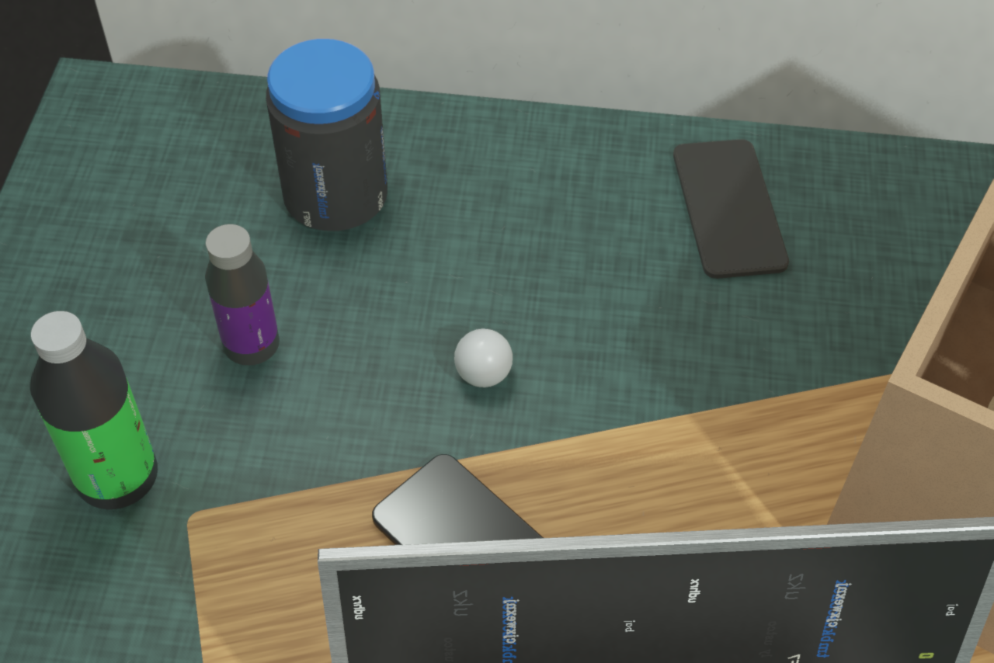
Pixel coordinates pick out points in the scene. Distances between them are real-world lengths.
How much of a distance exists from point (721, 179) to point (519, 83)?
289 millimetres

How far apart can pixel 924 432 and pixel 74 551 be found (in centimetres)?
56.2

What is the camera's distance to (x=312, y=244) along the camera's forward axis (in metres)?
1.102

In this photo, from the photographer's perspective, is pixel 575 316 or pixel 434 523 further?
pixel 575 316

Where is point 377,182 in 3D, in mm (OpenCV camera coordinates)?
(-94, -118, 1089)

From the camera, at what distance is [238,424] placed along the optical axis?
3.287 ft

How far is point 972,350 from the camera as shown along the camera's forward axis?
1.043m

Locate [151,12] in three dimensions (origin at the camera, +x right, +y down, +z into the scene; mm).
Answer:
(-333, -307, 1328)

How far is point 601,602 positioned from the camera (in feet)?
2.377

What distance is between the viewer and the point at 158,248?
1.098 metres

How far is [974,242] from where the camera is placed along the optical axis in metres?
0.823

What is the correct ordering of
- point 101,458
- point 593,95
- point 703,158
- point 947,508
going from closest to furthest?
point 947,508 → point 101,458 → point 703,158 → point 593,95

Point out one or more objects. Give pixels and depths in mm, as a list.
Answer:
- bottle [240,296]: 966 mm
- jar [328,133]: 1014 mm

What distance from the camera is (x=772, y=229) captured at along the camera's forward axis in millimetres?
1106

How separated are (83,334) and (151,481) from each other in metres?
0.162

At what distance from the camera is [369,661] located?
2.453 ft

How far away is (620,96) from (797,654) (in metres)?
0.708

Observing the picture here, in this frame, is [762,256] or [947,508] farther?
[762,256]
